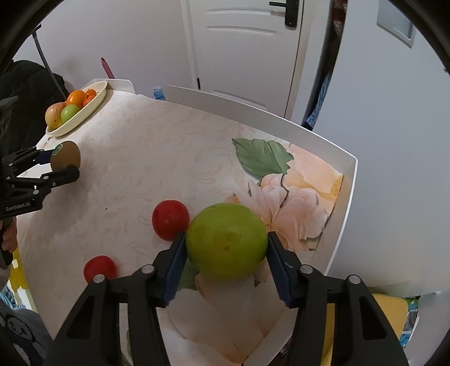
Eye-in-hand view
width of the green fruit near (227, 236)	49 mm
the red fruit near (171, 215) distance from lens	123 mm
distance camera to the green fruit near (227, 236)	89 mm
